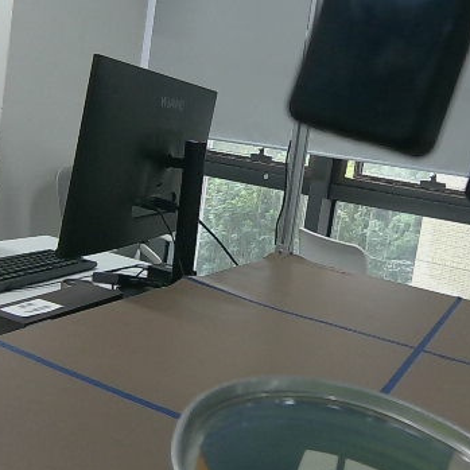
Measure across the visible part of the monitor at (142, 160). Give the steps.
Physical span ~ 31.5 cm
Opposite edges: (127, 246), (159, 74)
Apparent span = sqrt((159 - 127)**2 + (246 - 74)**2) = 175 px
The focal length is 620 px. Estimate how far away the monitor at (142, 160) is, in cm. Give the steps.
Distance from the camera = focal length * physical span / apparent span = 620 * 31.5 / 175 = 111.6 cm
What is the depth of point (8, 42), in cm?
212.8
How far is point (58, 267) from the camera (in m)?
1.343
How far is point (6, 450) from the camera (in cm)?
48.1
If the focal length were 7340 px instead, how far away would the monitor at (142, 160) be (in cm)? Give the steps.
Distance from the camera = focal length * physical span / apparent span = 7340 * 31.5 / 175 = 1321.2 cm
